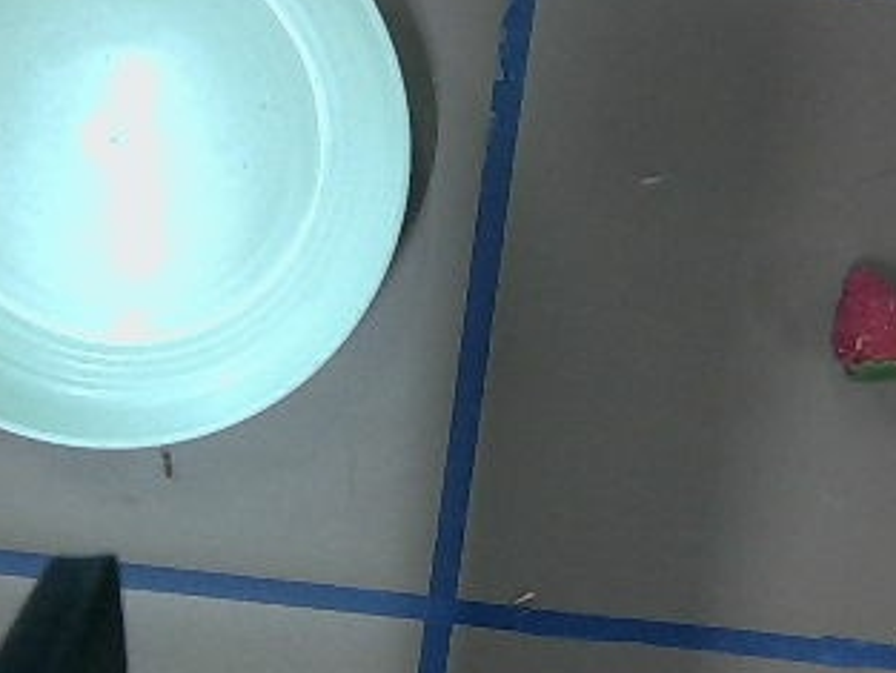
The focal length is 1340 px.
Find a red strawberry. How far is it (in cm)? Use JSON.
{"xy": [883, 325], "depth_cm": 42.8}
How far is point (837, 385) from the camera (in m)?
0.46
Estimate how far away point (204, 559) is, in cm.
47.9
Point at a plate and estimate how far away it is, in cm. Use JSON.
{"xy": [95, 118], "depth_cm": 43.7}
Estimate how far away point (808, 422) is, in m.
0.46
